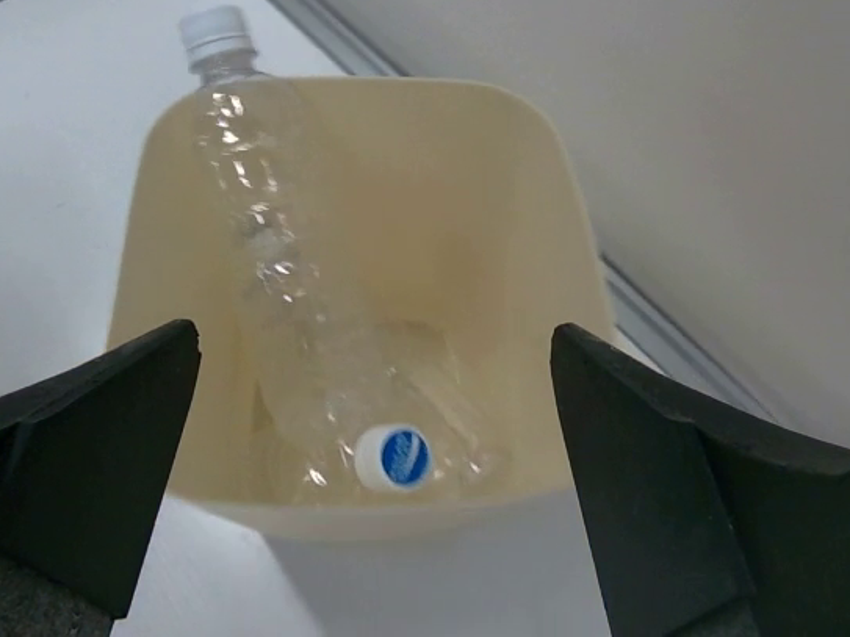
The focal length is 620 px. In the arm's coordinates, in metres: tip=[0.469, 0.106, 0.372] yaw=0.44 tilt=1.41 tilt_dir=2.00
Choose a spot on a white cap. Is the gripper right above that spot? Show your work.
White cap: pixel (216, 30)
Spot straight below the gripper: (356, 472)
Gap right in the image: about -0.075 m
Gap up in the image: about 0.178 m
Image right, in the arm's axes = (cos(yaw), sin(yaw)) = (cos(0.44), sin(0.44)) = (0.905, 0.426)
Image up, in the arm's axes = (-sin(yaw), cos(yaw)) = (-0.426, 0.905)
Move = gap right * image right + gap up * image up = -0.075 * (0.905, 0.426) + 0.178 * (-0.426, 0.905) = (-0.144, 0.129) m
New position = tip + move = (0.469, 0.106) + (-0.144, 0.129) = (0.325, 0.235) m
Distance to move = sqrt((-0.144)^2 + 0.129^2) = 0.193 m
Lined up (within 0.02 m)? 0.193 >= 0.02, so no
